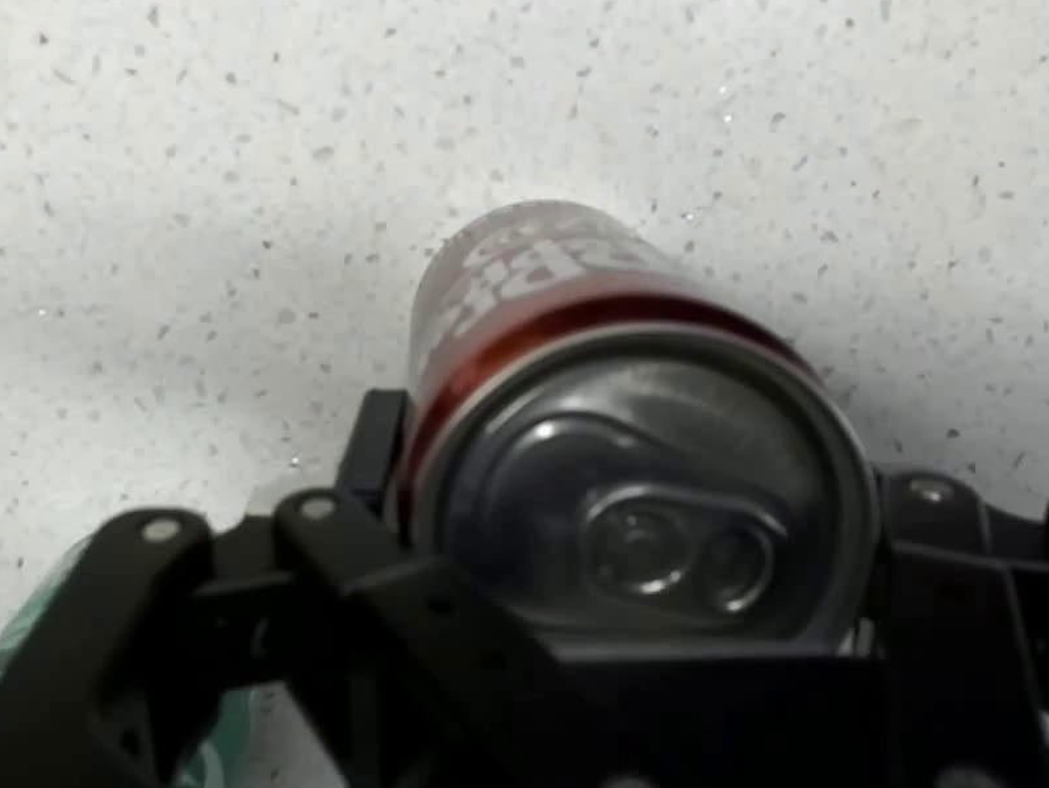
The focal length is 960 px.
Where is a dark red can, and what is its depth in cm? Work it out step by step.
Location: (634, 476)
Opposite edges: (414, 405), (854, 437)
Size in pixels = √((854 − 414)² + (437 − 405)²) = 441 px
Actual size ≈ 5.8 cm
Distance = focal length × actual size ÷ size in pixels = 960 × 5.8 ÷ 441 = 12.6 cm
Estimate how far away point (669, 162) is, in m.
0.203
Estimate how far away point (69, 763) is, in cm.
7.9
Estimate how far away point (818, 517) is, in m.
0.129
